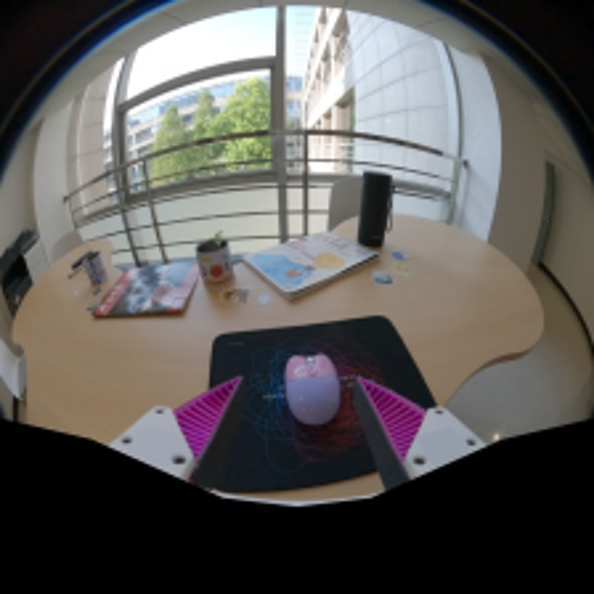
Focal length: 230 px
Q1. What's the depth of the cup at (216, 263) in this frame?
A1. 44.2 centimetres

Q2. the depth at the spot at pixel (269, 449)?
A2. 21.9 centimetres

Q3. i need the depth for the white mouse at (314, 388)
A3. 24.7 centimetres

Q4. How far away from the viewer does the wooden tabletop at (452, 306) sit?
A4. 41.8 centimetres

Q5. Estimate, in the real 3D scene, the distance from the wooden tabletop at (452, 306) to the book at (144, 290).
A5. 69.6 centimetres

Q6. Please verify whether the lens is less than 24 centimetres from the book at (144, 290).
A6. No

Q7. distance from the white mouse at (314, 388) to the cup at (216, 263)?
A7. 31.5 centimetres

